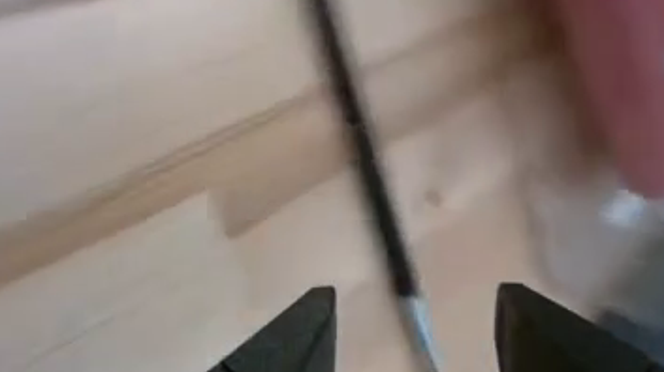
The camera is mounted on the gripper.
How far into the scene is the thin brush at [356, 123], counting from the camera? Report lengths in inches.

6.4 inches

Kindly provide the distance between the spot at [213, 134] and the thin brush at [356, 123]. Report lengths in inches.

1.7 inches

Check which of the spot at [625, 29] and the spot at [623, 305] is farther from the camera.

the spot at [623, 305]

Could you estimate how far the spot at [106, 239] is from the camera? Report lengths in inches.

4.7 inches

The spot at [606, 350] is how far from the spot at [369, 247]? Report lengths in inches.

3.8 inches

